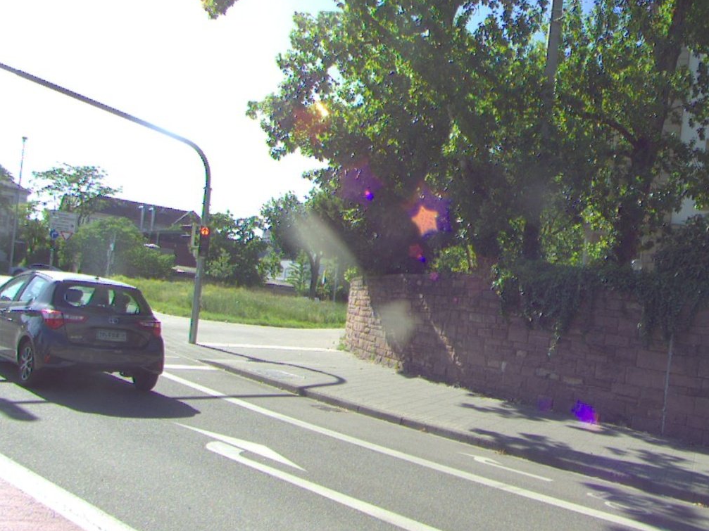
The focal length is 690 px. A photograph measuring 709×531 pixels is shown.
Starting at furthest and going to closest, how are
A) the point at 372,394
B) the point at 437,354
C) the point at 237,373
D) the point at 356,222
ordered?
the point at 356,222
the point at 437,354
the point at 237,373
the point at 372,394

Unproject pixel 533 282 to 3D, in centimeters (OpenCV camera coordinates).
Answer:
(336, 29, 1279)

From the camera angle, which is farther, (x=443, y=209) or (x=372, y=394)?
(x=443, y=209)

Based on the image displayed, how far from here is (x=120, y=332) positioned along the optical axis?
10.1m

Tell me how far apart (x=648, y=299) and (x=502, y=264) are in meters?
3.82

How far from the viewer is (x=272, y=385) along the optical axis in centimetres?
1338

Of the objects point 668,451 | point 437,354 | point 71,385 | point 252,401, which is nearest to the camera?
point 668,451

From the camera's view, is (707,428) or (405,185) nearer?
(707,428)

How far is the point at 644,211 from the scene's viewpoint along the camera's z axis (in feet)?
54.3

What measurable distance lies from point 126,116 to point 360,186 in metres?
5.77

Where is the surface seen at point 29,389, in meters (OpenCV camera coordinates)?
(-4.13, 1.58, 9.78)

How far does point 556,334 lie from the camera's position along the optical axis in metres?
12.1

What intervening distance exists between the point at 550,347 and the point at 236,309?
71.2 feet

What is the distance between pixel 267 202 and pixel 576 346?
51039mm

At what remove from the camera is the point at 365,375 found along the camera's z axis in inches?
610

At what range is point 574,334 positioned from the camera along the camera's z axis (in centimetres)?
1208

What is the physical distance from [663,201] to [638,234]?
2.37 metres

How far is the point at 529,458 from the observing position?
8577mm

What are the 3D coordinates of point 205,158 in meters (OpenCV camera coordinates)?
(-3.92, -2.75, 20.27)

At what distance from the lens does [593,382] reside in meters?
11.5

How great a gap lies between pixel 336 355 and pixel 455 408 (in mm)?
9226

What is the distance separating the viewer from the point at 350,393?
12.6 metres
